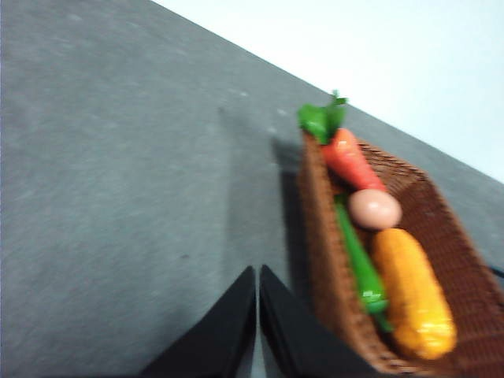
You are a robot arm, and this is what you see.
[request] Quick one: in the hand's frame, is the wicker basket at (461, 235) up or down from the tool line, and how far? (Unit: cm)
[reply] Down by 11.0 cm.
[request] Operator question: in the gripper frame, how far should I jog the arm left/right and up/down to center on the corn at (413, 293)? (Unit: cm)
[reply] Right by 12.1 cm, down by 10.4 cm.
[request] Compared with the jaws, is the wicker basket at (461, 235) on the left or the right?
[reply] Right.
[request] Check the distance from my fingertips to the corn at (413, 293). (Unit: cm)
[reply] About 20.6 cm.
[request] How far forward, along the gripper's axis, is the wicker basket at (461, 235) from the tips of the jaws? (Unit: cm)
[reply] About 23.7 cm.
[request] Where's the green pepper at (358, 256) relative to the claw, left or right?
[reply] Right.
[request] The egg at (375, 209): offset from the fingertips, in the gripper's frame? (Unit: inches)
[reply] Right by 4.8 in, down by 3.1 in, forward by 9.3 in.
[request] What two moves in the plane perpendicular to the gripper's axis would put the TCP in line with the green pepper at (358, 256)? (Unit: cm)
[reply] Right by 8.4 cm, down by 8.7 cm.
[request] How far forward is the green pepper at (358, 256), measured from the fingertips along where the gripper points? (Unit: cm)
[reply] About 15.8 cm.
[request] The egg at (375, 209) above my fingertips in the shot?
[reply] Yes.
